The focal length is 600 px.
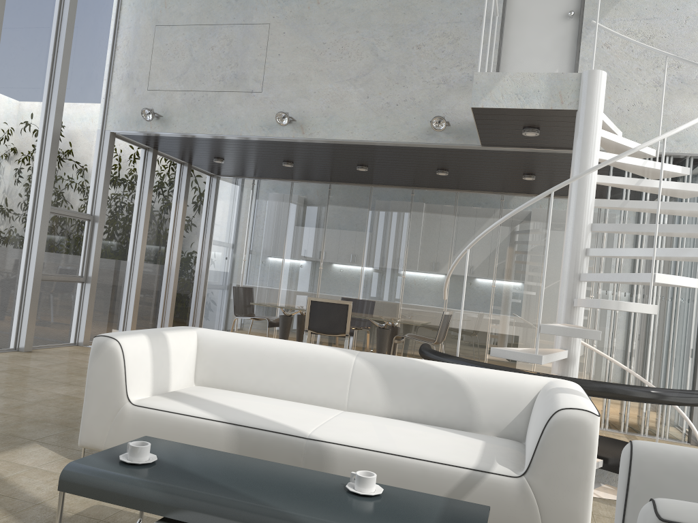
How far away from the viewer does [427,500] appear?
2132 millimetres

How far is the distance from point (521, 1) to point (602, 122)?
7.32 ft

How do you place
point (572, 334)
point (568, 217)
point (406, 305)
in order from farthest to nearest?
point (406, 305) → point (568, 217) → point (572, 334)

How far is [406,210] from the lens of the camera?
362 inches

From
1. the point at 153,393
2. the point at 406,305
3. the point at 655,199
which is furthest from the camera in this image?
the point at 406,305

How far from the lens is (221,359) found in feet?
12.5

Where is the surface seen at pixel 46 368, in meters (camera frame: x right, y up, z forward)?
(-2.88, -1.02, 5.77)

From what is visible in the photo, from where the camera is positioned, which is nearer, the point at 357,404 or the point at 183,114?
the point at 357,404

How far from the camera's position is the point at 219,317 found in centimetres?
998

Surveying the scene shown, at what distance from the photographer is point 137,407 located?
318 centimetres

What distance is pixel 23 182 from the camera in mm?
6471

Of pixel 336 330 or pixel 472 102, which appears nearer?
pixel 472 102

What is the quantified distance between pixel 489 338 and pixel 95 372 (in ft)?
21.3

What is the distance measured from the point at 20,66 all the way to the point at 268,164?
3318 millimetres

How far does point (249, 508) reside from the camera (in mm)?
1900

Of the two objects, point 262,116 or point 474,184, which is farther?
point 474,184

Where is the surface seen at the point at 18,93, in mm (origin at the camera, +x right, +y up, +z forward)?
(-3446, 1750, 6295)

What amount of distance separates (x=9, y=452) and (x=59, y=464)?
340mm

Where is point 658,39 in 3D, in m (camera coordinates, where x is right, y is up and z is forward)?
(2.99, 2.15, 5.84)

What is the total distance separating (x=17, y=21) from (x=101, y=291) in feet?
10.8

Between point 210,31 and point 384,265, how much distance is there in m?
4.11

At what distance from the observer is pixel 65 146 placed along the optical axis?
700cm

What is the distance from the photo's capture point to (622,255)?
4394 mm
